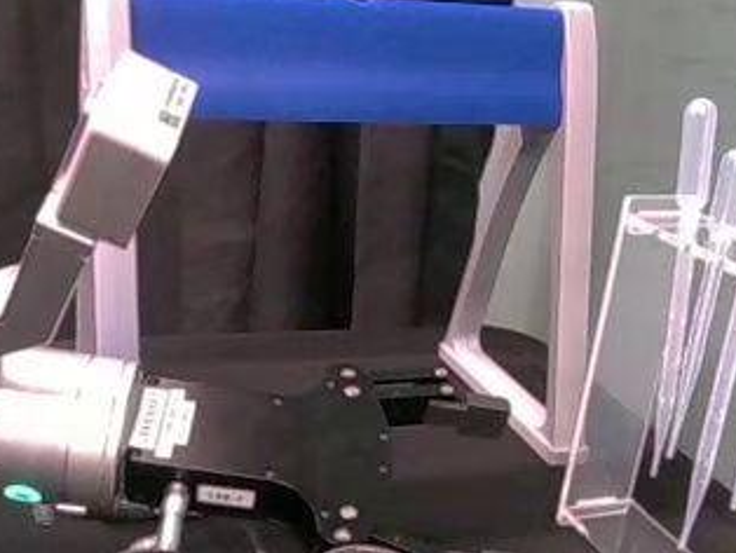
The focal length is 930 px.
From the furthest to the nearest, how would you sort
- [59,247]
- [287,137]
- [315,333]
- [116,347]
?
[287,137], [315,333], [116,347], [59,247]

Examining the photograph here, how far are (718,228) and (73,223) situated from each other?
0.31 meters

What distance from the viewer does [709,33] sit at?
1.00 metres

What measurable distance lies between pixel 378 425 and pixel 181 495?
7.9cm

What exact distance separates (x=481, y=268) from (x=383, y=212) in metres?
0.24

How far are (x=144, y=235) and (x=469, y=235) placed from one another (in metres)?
0.42

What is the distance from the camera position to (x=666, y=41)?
1062mm

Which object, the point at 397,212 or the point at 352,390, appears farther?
the point at 397,212

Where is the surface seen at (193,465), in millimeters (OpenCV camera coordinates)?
(-62, 67, 324)

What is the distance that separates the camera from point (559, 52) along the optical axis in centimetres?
56.5

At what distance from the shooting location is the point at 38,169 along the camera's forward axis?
1105 millimetres

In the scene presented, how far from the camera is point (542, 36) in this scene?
55.9 cm

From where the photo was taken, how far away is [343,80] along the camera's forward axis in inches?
20.16

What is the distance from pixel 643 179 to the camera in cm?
110.7

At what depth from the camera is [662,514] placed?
536 mm

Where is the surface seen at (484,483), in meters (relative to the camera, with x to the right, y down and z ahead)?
(0.070, 0.126, 0.564)

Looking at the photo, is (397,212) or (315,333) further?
(397,212)

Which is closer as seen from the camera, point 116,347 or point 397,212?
point 116,347

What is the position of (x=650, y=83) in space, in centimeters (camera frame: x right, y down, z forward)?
(32.1, -22.1, 109.0)

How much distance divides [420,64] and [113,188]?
1.027 feet

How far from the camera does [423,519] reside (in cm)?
52.1

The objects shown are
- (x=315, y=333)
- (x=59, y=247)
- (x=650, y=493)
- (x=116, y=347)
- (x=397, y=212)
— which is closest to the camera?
(x=59, y=247)

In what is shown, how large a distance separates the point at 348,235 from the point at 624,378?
1.826 ft
